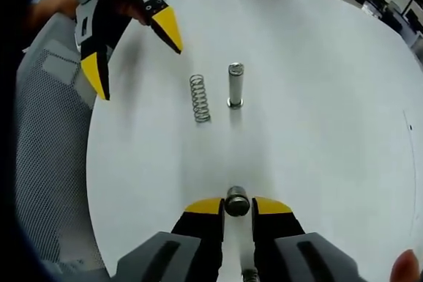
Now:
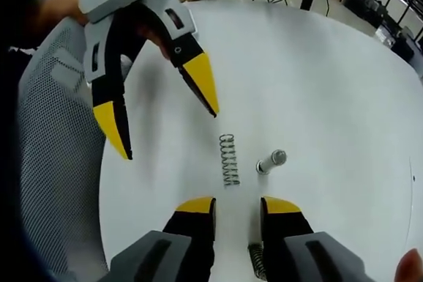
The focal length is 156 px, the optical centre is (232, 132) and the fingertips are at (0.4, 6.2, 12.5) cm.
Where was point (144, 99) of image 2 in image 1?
[127, 68]
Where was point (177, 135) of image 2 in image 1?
[154, 87]
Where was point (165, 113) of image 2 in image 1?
[144, 74]
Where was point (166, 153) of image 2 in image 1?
[144, 103]
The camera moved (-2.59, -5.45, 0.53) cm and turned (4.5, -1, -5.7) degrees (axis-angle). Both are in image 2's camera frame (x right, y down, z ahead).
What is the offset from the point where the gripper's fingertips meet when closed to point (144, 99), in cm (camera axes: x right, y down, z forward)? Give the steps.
Same point in image 1: (127, 68)
Lens distortion: too large to triangulate
Depth: about 18.9 cm
Right of the camera: about -12.3 cm
Down from the camera: about -4.6 cm
From the fingertips = (right, down, depth) - fingertips = (-12.3, -4.6, 18.9) - (0.4, 6.2, 12.5) = (-12.7, -10.8, 6.4) cm
Would closing now pinch that exact spot? no
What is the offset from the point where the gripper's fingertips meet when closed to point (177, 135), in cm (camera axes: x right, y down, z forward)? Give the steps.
Same point in image 1: (154, 87)
Lens distortion: too large to triangulate
Depth: about 17.1 cm
Right of the camera: about -6.3 cm
Down from the camera: about 0.3 cm
From the fingertips = (right, down, depth) - fingertips = (-6.3, 0.3, 17.1) - (0.4, 6.2, 12.5) = (-6.7, -5.9, 4.6) cm
Would closing now pinch that exact spot? no
